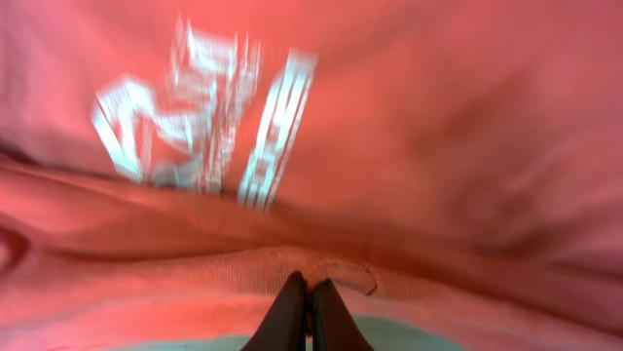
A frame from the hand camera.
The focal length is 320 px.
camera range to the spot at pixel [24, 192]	6.0 inches
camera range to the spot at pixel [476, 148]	6.1 inches
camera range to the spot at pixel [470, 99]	5.9 inches
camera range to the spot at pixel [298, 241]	6.4 inches
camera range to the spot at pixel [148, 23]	5.5 inches
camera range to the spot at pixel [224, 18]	5.5 inches
